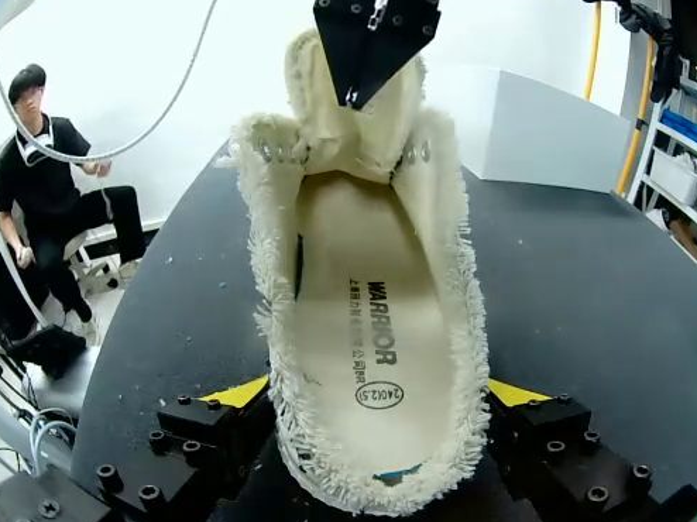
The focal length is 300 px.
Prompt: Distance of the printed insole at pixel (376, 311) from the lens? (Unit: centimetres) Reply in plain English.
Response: It's roughly 13.0 cm from the lens.

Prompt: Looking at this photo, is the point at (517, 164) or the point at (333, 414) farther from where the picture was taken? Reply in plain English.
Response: I think the point at (517, 164).

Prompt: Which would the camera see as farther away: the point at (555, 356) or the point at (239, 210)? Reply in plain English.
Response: The more distant is the point at (239, 210).

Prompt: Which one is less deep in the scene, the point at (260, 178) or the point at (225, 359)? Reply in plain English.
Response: The point at (260, 178) is nearer the lens.

